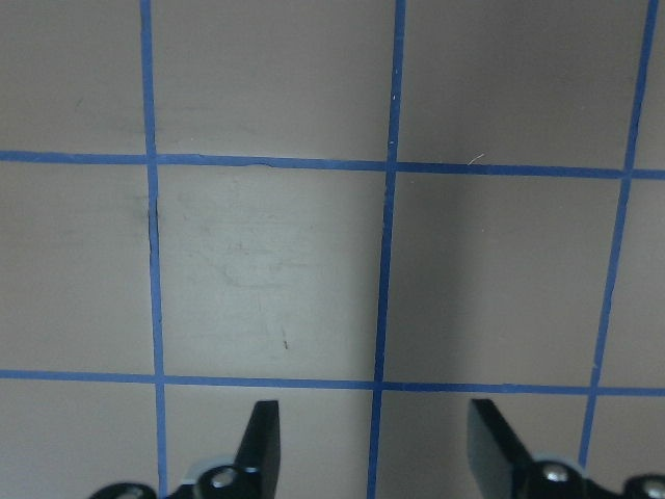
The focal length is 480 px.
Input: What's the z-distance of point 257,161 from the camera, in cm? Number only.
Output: 48.3
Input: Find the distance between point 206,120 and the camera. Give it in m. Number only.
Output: 0.475
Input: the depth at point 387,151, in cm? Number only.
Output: 48.2
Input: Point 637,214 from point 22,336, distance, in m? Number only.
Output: 0.664
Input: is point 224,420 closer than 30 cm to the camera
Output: no
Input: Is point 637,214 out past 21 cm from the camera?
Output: yes
